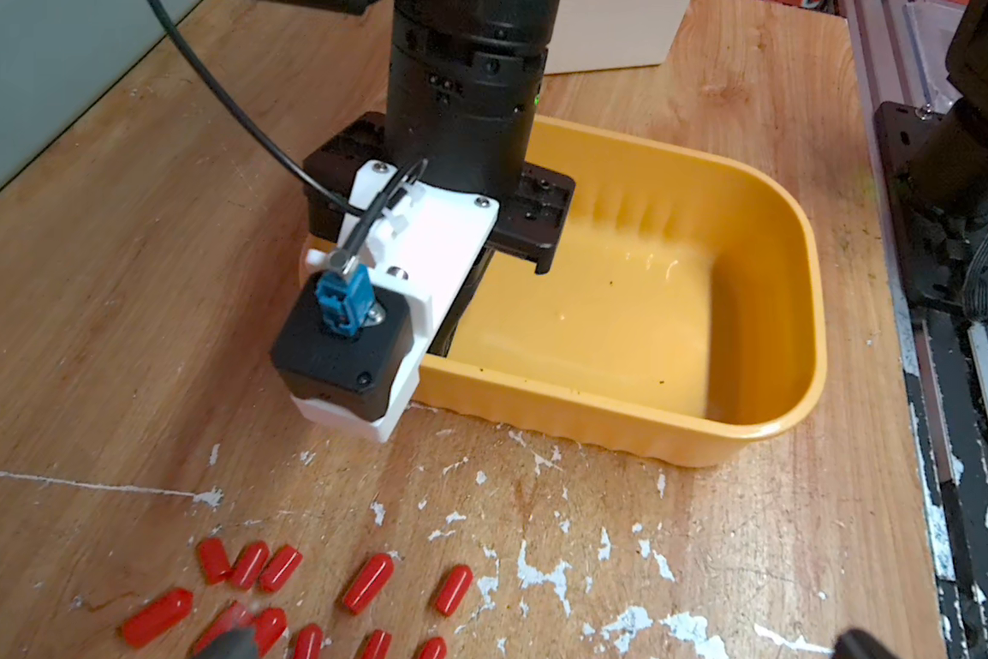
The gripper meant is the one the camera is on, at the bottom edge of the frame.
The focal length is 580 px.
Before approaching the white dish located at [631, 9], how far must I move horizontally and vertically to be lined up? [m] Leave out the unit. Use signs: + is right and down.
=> +0.074, -0.093
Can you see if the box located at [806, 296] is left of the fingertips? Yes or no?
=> No
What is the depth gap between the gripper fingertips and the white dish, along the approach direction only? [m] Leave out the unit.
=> 0.433
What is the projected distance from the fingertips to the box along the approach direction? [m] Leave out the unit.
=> 0.196
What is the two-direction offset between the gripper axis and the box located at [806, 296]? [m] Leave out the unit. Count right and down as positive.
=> +0.133, +0.026
